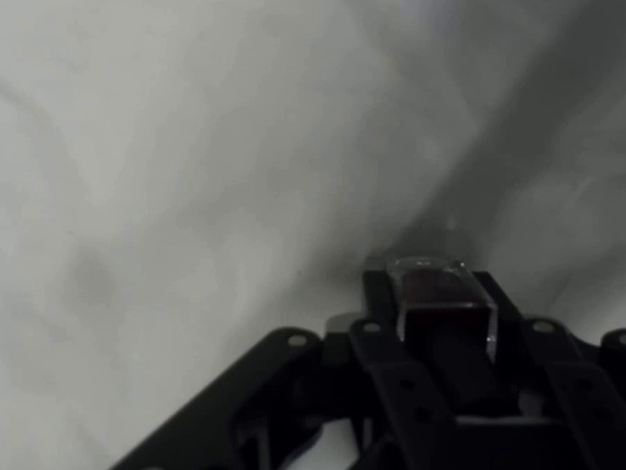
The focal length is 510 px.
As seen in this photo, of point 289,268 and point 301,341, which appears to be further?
point 289,268

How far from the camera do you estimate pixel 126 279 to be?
19.5 centimetres

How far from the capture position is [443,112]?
16.7cm

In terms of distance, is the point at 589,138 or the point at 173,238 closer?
the point at 589,138

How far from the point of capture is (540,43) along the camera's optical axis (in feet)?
0.52

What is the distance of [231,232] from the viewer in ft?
0.61

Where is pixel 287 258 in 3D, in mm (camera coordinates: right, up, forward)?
(-9, -9, 187)

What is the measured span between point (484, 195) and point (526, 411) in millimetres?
79

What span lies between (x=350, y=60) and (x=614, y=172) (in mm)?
96

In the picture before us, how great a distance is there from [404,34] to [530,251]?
8.6 cm

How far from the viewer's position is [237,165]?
0.18 m

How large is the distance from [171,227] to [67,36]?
2.81 inches

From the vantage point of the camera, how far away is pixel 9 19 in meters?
0.17

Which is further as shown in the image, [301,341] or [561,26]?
[561,26]

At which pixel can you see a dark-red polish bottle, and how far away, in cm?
(448, 296), 13.9 cm

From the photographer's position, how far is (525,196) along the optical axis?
0.17 m

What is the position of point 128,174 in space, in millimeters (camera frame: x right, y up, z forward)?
(-65, 21, 184)

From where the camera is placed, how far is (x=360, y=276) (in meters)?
0.19
